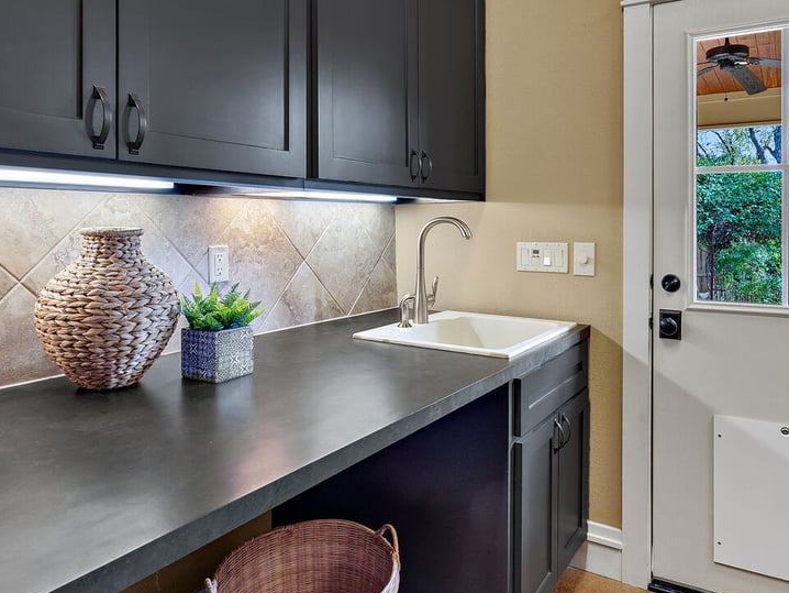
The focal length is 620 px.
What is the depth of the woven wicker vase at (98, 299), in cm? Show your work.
Opposite edges: (106, 227), (106, 391)
Physical size ≈ 32.7 cm
Size in the image = 391 - 227 = 164 px
Depth = focal length × physical size / size in the image = 620 × 32.7 / 164 = 123.6 cm
